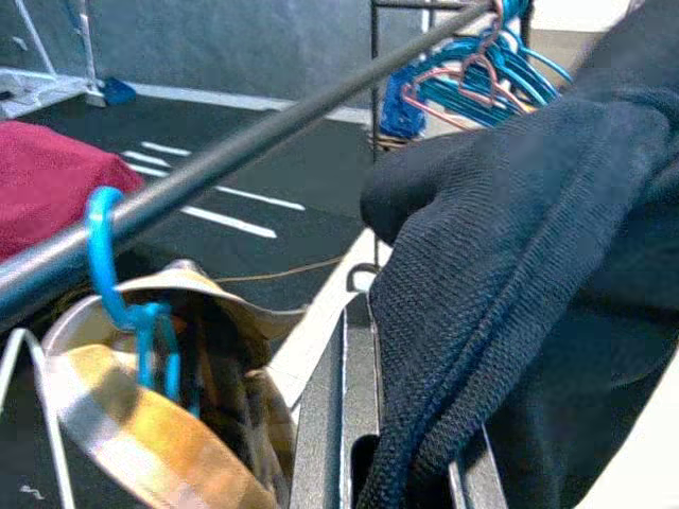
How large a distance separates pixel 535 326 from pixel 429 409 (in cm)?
2.1

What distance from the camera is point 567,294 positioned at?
69mm

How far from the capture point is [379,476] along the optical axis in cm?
6.0

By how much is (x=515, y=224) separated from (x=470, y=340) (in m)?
0.02

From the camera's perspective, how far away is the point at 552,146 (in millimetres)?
84

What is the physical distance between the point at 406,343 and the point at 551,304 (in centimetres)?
2.3

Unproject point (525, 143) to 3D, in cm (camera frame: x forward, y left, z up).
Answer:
(8.7, -3.7, 2.2)

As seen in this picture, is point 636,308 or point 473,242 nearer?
point 473,242

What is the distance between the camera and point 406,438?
61 millimetres

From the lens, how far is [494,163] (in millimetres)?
85

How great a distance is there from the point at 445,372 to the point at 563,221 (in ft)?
0.11

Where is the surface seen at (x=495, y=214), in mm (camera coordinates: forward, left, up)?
(75, -26, 6)

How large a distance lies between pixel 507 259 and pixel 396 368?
0.03 m

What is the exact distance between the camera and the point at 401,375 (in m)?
0.07

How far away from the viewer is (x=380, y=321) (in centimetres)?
8.0

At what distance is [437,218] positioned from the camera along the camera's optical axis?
0.273ft

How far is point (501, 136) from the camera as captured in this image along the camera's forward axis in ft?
0.30

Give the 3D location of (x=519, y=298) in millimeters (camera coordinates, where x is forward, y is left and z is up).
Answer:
(66, -27, -7)

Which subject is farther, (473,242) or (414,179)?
(414,179)

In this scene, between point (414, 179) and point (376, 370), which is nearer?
point (376, 370)
